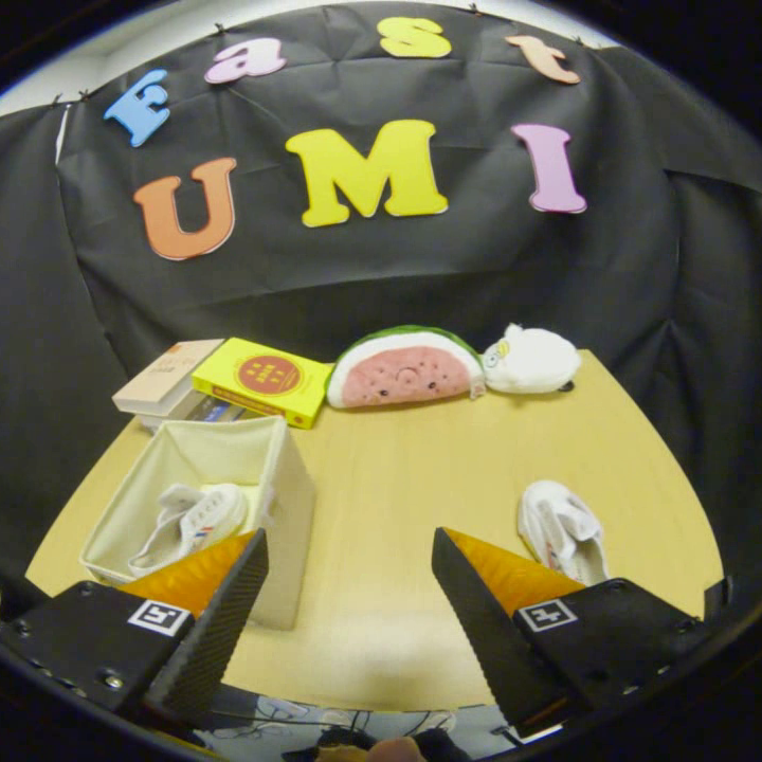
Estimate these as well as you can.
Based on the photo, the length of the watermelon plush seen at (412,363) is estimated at twenty-seven centimetres.
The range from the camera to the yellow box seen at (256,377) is sixty-six centimetres.
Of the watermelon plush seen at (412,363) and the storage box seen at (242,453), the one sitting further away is the watermelon plush.
